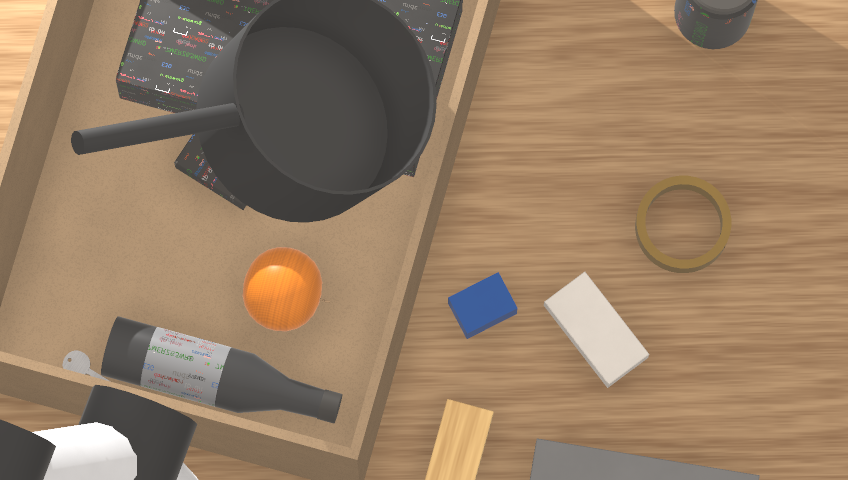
Is the pot at <304, 109> nearer than 7 m to the camera or not? yes
distance camera the key at <80, 364>
(Unit: metres) 3.85 m or so.
Depth to the block at <482, 305>, please. (Unit: metres) 3.84 m.
Based on this photo, what's the distance between the key at <80, 364> and pixel <828, 446> in metres? 0.74 m or so.
Quick sanity check: the box at <596, 329> more than 1.6 m out from the camera? yes
What is the direct line distance between the box at <596, 329> and the block at <482, 305> in metres? About 0.11 m apart.
Would you say pixel <325, 286> sits under 2.9 m away from the camera? no
